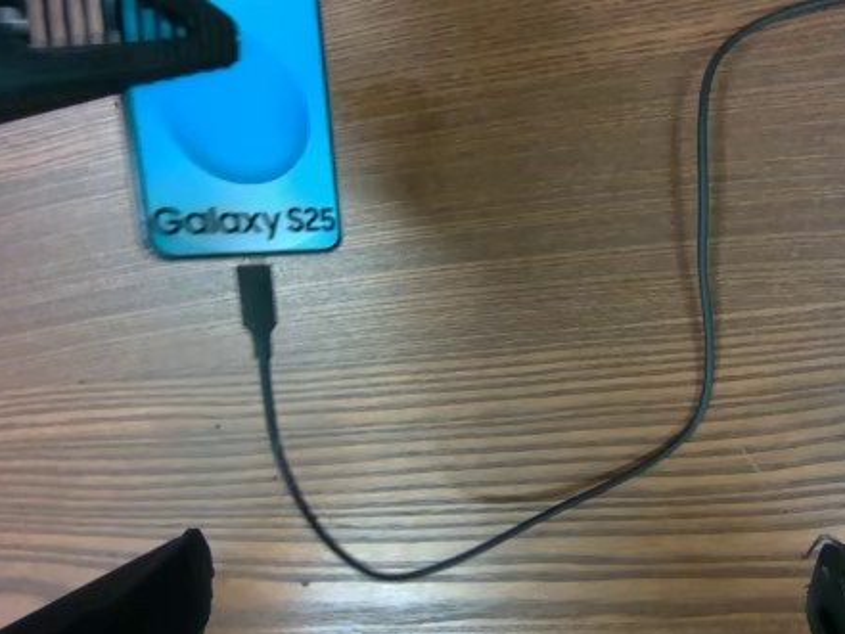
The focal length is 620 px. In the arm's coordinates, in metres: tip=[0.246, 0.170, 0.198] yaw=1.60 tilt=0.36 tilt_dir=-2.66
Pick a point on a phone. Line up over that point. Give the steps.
Phone: pixel (230, 135)
Where the gripper would land: (583, 368)
Gap right in the image ≈ -0.113 m
Gap up in the image ≈ 0.091 m
Image right, in the arm's axes = (cos(yaw), sin(yaw)) = (cos(1.60), sin(1.60)) = (-0.029, 1.000)
Image up, in the arm's axes = (-sin(yaw), cos(yaw)) = (-1.000, -0.029)
Move = gap right * image right + gap up * image up = -0.113 * (-0.029, 1.000) + 0.091 * (-1.000, -0.029) = (-0.088, -0.116) m
Goal = tip + move = (0.246, 0.170) + (-0.088, -0.116) = (0.158, 0.054) m
Length of the move = sqrt((-0.088)^2 + (-0.116)^2) = 0.146 m
Lined up before the move (within 0.02 m)? 0.146 >= 0.02, so no
